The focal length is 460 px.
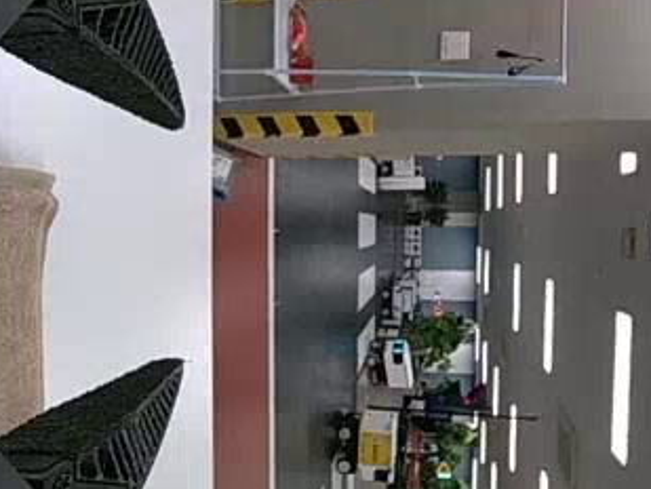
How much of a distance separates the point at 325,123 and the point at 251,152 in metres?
0.93

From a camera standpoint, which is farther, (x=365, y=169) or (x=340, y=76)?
(x=365, y=169)

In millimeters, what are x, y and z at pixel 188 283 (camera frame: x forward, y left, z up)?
(524, 152, -44)

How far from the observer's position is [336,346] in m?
5.38

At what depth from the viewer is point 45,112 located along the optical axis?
0.34 m

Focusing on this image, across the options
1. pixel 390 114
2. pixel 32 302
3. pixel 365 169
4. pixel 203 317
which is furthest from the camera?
pixel 365 169

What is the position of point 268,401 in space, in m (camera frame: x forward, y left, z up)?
(3.325, 0.402, -1.129)

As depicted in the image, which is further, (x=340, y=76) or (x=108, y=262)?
(x=340, y=76)

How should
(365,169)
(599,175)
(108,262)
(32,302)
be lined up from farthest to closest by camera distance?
(365,169) → (599,175) → (108,262) → (32,302)

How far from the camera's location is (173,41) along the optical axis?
18.84 inches

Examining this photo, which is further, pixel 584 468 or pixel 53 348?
pixel 584 468

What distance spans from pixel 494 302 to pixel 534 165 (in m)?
3.57

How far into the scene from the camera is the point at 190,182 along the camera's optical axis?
0.52 metres

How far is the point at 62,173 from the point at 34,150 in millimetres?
26

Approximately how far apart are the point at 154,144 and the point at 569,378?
18.679 ft

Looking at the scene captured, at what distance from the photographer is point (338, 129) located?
6.913 feet

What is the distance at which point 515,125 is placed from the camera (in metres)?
1.92

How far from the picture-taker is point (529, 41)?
6.121ft

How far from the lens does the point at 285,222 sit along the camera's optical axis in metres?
3.56

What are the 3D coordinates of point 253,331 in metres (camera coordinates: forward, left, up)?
(3.088, 0.469, -0.581)

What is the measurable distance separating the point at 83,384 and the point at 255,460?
310.8 cm

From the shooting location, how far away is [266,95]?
6.891 feet

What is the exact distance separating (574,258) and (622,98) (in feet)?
12.11
